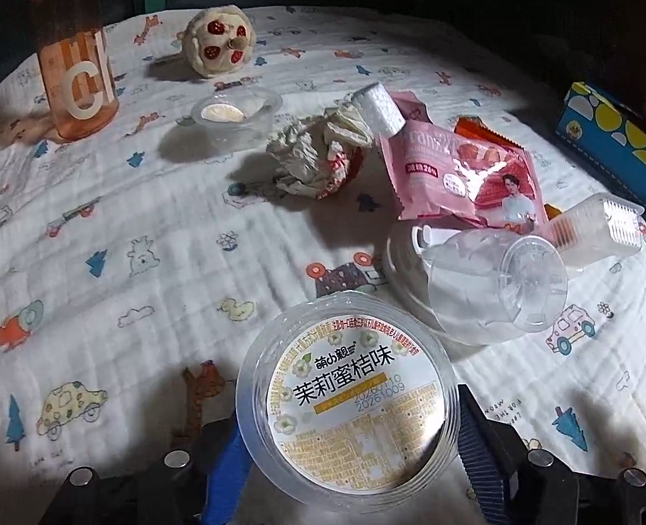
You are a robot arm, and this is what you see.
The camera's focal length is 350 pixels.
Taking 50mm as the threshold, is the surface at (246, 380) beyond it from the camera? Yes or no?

Yes

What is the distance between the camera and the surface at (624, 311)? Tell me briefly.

About 195mm.

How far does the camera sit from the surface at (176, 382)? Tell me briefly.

151mm or so.

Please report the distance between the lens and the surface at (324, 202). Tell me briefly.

Close to 233mm.

